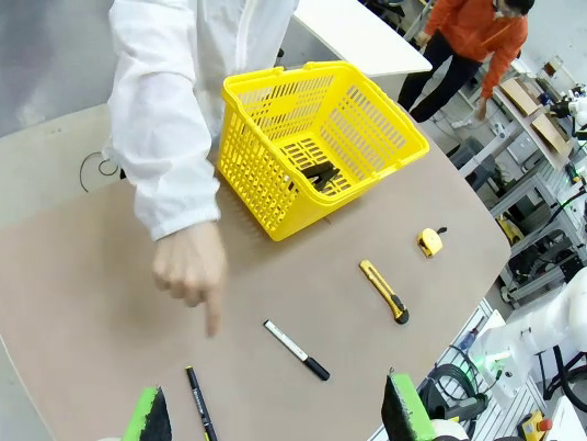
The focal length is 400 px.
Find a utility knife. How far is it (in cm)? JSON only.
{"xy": [384, 292], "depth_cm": 72.4}
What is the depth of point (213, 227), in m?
0.464
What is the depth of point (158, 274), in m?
0.454
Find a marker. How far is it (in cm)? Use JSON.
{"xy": [295, 351], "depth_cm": 61.2}
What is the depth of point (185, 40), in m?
0.482
